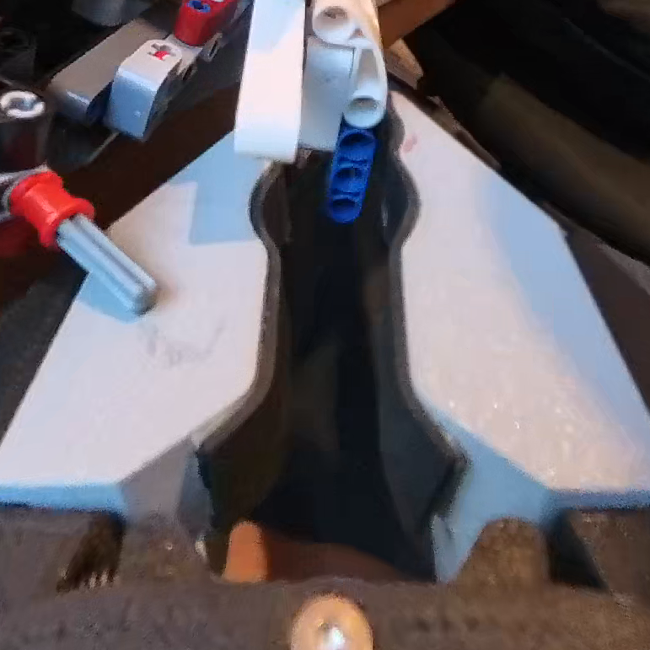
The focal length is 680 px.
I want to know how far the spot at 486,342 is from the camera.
8.1 cm
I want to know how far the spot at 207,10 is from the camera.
13.0 cm
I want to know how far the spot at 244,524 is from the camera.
25.7 cm
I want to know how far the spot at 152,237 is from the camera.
9.4 cm
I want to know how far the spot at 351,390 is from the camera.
31.1 cm
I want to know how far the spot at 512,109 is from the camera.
76.3 cm
